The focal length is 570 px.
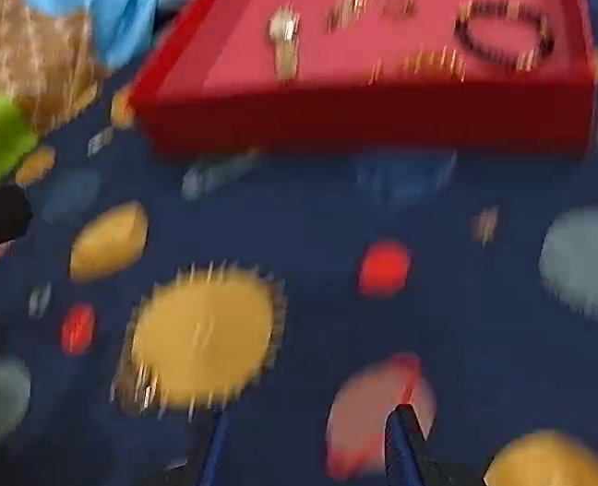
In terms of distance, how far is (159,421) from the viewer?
0.204 m

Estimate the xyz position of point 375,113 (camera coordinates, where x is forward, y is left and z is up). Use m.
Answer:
(0.259, -0.035, 0.060)

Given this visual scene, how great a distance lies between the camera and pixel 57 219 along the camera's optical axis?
1.062ft

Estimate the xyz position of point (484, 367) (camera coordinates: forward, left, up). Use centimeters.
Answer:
(18.3, -6.3, -4.2)

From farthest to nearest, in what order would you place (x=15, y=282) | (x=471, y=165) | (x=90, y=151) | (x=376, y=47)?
(x=90, y=151), (x=376, y=47), (x=15, y=282), (x=471, y=165)

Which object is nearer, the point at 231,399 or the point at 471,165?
the point at 231,399

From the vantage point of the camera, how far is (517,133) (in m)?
0.243

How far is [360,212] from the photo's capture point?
0.252 meters

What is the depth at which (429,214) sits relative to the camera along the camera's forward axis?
240 millimetres

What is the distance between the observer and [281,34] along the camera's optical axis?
367 millimetres

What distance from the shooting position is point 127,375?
22.3 cm

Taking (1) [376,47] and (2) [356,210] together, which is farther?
(1) [376,47]

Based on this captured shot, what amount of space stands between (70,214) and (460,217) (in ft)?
0.728

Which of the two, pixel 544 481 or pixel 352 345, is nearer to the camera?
pixel 544 481

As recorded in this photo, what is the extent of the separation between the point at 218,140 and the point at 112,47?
264mm

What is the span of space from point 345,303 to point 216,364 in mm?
55

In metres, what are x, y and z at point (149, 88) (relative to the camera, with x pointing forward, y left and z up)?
(0.319, 0.087, 0.091)

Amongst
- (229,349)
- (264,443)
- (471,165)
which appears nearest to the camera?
(264,443)

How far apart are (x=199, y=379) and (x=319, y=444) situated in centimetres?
5.7

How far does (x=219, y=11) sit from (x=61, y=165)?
0.509 ft

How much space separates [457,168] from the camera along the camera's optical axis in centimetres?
25.4

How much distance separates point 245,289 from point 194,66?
188 mm

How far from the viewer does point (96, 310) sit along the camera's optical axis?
25.6cm
